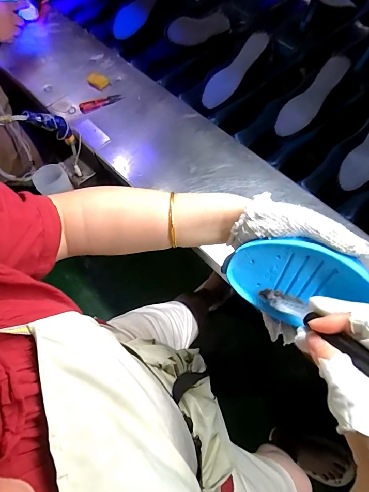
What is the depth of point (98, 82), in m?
0.783
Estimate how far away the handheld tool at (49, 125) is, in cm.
66.2
